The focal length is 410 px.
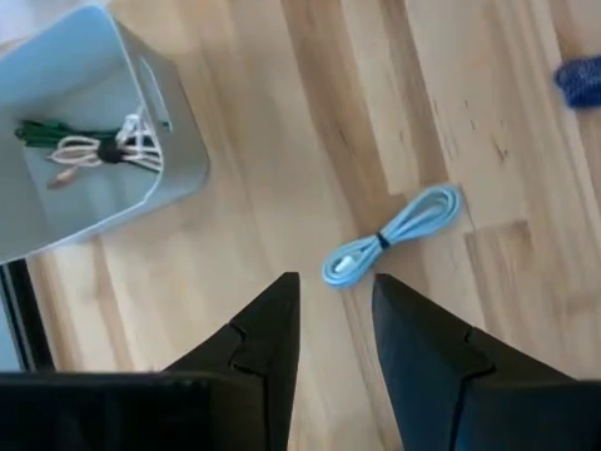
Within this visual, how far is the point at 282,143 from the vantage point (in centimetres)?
33.2

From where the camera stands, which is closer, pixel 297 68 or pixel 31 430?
pixel 31 430

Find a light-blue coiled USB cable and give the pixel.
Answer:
(392, 232)

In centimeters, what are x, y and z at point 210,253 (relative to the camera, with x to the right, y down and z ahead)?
(-7.8, 2.5, 35.5)

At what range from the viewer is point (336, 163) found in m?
0.322

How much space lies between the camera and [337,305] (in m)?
0.329

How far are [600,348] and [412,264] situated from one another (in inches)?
5.57

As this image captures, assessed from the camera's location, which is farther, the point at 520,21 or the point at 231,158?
the point at 231,158

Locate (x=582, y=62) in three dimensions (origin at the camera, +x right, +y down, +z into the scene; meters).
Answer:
(0.187, -0.108, 0.267)

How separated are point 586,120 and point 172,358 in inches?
15.07

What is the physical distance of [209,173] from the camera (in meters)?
0.350

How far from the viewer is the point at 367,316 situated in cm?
32.4

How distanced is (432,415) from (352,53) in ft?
0.967

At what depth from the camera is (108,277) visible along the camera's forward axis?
1.261ft

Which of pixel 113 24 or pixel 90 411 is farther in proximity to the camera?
pixel 113 24

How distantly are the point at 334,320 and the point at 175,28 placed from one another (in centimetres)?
28.3

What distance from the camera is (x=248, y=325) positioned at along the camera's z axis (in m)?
0.074

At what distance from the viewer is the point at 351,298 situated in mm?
326
